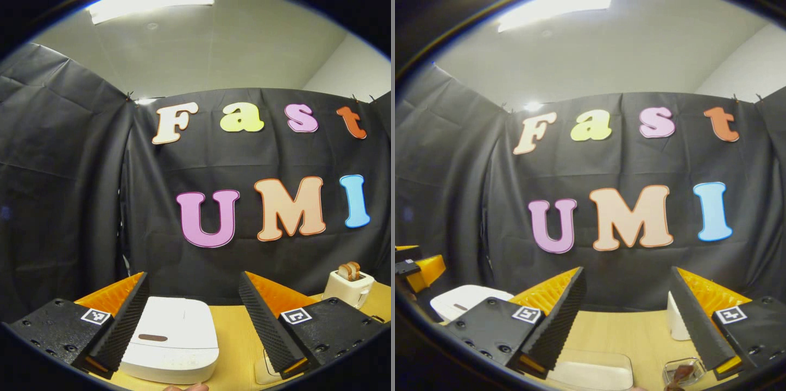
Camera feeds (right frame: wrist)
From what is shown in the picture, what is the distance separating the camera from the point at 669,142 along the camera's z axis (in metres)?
0.85

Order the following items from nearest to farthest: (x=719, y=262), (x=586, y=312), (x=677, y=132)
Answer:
(x=719, y=262), (x=586, y=312), (x=677, y=132)

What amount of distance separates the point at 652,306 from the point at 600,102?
4.680 ft

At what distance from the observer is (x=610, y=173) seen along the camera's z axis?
33.28 inches

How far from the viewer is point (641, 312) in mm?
597

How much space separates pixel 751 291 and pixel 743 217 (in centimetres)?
46.4

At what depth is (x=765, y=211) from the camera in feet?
1.73

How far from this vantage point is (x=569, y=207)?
0.85 m

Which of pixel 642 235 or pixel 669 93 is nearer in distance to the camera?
pixel 642 235

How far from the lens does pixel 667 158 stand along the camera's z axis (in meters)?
0.82

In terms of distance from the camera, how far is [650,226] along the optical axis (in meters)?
0.73

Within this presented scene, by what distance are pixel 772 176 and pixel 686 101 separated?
82.6 cm

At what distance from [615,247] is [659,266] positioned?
224 mm

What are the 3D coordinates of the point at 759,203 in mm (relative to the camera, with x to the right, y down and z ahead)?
(803, 42, 548)

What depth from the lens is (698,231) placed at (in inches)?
26.18

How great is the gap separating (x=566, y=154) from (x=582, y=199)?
1.029 feet

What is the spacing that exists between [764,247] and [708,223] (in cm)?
35.0

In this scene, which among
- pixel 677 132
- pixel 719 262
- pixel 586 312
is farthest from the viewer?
pixel 677 132

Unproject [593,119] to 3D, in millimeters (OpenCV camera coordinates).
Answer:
(-5, -533, 996)

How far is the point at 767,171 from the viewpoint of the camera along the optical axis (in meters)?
0.56

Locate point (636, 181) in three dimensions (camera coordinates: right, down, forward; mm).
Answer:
(220, -76, 813)

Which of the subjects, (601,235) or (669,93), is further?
(669,93)

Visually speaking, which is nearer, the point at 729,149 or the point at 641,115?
the point at 729,149
